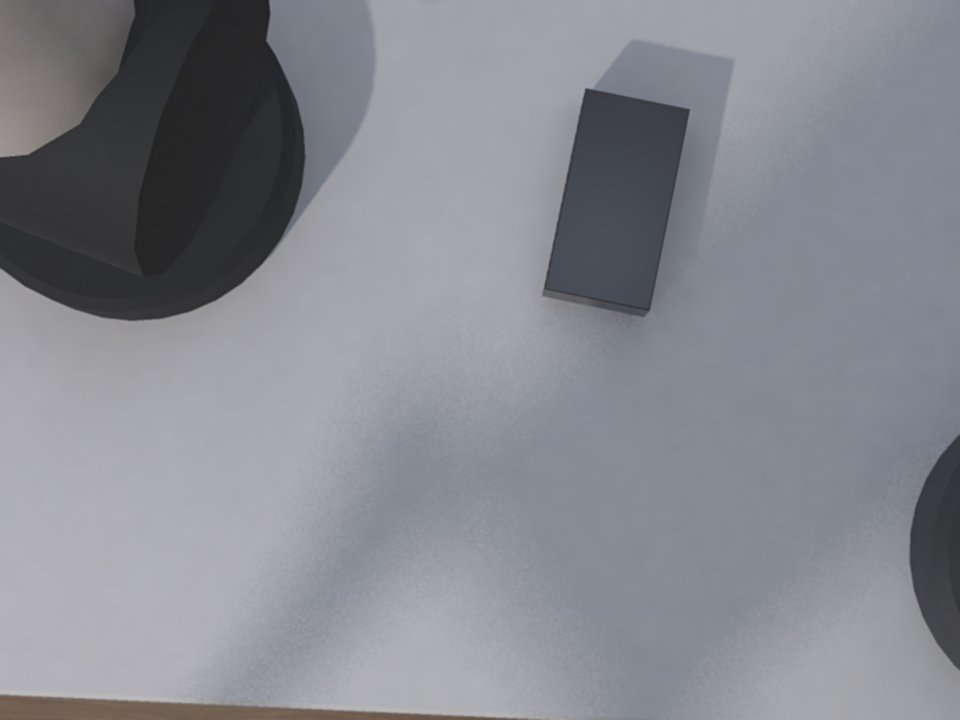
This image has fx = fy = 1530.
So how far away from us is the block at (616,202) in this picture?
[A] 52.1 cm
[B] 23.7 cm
[A] 52.1 cm
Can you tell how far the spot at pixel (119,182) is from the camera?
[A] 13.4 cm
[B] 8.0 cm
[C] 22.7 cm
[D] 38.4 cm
[D] 38.4 cm
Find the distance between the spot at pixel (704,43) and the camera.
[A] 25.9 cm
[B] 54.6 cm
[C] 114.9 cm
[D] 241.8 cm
[B] 54.6 cm
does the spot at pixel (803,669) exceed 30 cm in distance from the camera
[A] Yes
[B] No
[A] Yes
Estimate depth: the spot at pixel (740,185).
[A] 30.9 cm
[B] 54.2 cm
[B] 54.2 cm
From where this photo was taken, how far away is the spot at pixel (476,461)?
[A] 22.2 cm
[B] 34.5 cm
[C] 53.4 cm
[C] 53.4 cm
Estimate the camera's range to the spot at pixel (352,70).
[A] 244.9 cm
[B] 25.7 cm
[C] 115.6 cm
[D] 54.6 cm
[D] 54.6 cm
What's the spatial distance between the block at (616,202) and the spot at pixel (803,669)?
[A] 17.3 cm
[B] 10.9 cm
[A] 17.3 cm
